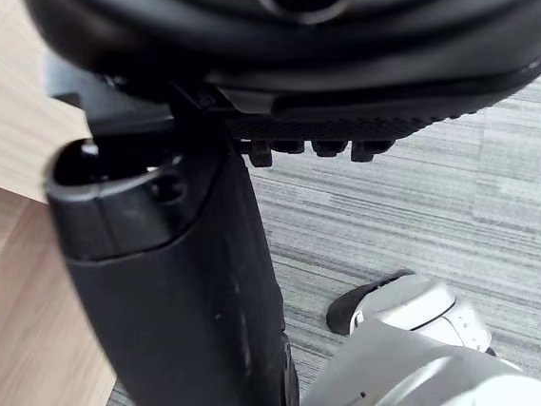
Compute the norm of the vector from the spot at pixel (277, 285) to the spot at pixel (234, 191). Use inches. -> 1.8 in
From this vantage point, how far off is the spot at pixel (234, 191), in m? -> 0.067 m
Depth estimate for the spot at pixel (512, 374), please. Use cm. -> 8.2 cm
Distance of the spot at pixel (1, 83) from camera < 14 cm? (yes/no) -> No
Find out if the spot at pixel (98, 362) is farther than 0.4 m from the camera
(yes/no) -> Yes
